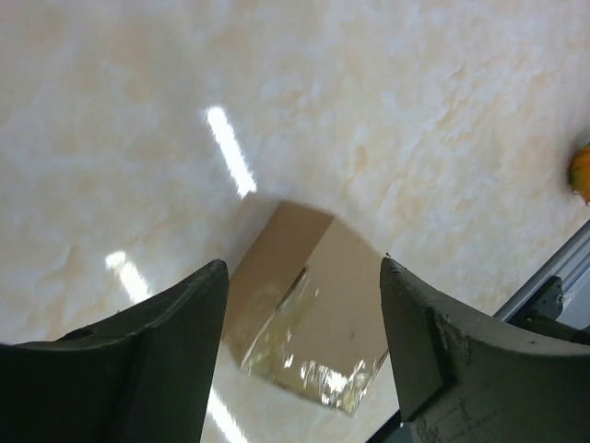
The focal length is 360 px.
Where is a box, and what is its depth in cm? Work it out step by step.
Position in the image: (304, 329)
Edge pixels: (278, 384), (347, 227)
Apparent size = √((347 − 278)² + (384 − 227)²) = 171 px
True size ≈ 10.2 cm
Distance = focal length × true size ÷ apparent size = 360 × 10.2 ÷ 171 = 21.5 cm
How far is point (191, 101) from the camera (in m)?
0.213
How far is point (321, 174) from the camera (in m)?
0.273
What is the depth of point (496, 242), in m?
0.426
